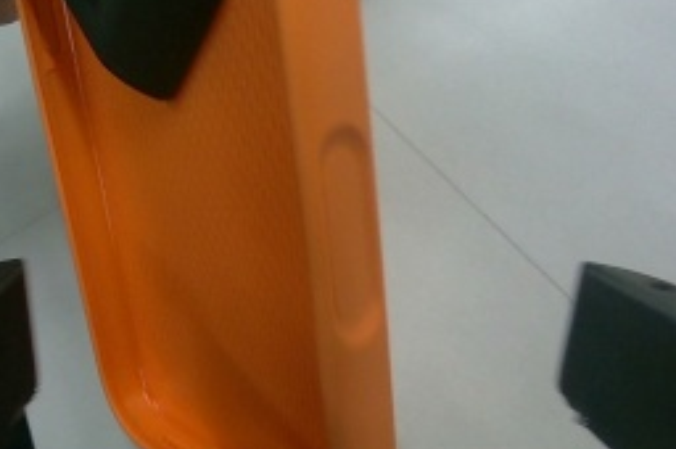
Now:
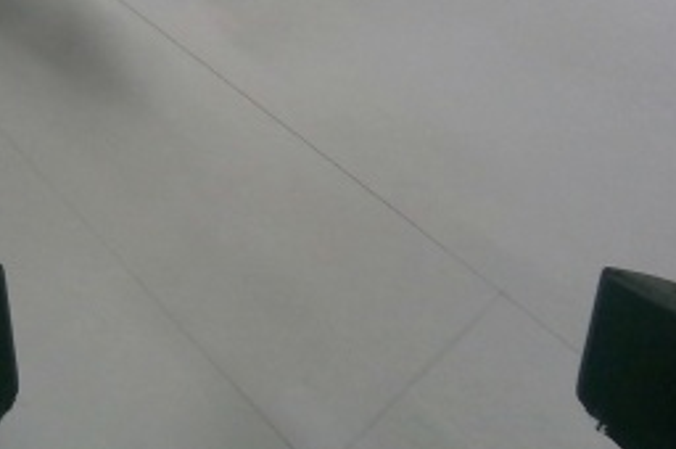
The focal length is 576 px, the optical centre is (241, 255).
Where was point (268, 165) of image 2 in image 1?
hidden
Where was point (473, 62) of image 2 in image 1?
out of view
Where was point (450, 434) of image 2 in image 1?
out of view
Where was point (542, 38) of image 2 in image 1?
out of view
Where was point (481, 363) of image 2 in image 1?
out of view
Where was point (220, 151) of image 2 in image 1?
[514, 360]
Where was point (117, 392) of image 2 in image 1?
out of view
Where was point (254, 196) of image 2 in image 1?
[562, 439]
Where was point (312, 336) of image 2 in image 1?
out of view
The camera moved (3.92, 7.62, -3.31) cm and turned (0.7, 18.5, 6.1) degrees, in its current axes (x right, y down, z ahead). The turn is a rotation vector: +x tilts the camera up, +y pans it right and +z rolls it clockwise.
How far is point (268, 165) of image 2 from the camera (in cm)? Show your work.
Same point in image 1: hidden, so can't triangulate
Estimated depth ≈ 24.1 cm
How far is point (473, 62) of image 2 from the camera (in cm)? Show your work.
Same point in image 1: out of view, so can't triangulate
Estimated depth ≈ 26.2 cm
